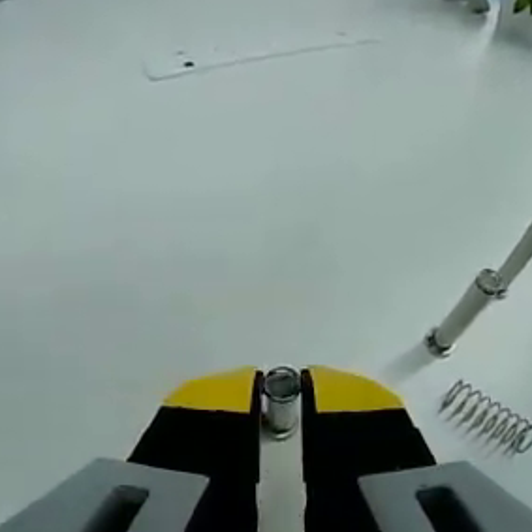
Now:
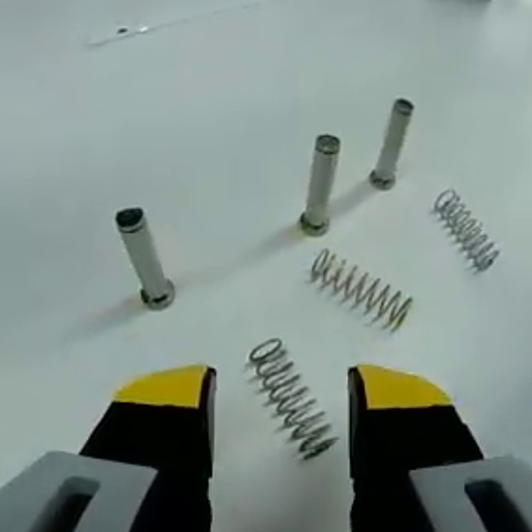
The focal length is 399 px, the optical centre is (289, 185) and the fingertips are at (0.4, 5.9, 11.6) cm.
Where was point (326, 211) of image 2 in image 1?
[448, 328]
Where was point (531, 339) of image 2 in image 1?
out of view
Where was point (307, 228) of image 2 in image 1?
[432, 347]
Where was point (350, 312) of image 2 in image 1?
[475, 439]
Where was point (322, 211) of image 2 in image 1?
[453, 335]
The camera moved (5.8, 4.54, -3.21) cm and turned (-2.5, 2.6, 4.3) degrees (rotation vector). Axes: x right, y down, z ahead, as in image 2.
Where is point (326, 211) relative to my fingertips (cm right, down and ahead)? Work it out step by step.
Same point in image 1: (448, 328)
Lens distortion: too large to triangulate
Depth ~ 20.9 cm
Right of the camera = (x - centre x) * depth / focal length = (326 - 289) * 20.9 / 399 = 1.9 cm
Down from the camera = (y - centre y) * depth / focal length = (211 - 185) * 20.9 / 399 = 1.4 cm
Offset = (right, down, depth) - fingertips = (1.9, 1.4, 20.9) - (0.4, 5.9, 11.6) = (1.5, -4.5, 9.3) cm
Between the fingers? no
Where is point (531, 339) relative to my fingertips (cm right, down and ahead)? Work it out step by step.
Same point in image 1: out of view, so can't triangulate
Depth ~ 17.0 cm
Right of the camera ~ 12.7 cm
Down from the camera ~ 8.1 cm
Offset = (right, down, depth) - fingertips = (12.7, 8.1, 17.0) - (0.4, 5.9, 11.6) = (12.3, 2.2, 5.4) cm
Between the fingers? no
